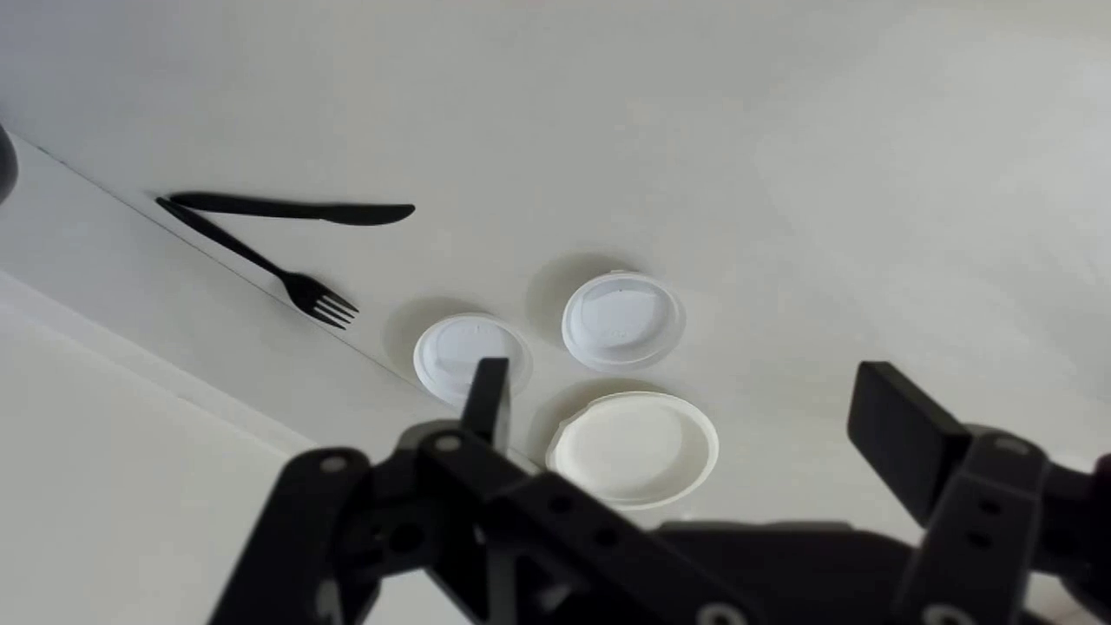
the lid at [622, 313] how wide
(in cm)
approximately 9.3 cm
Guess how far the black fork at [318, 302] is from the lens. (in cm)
approximately 46.7 cm
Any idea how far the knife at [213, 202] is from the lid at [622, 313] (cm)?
approximately 29.6 cm
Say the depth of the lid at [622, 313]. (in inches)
approximately 19.0 in
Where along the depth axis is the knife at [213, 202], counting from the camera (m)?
approximately 0.430 m
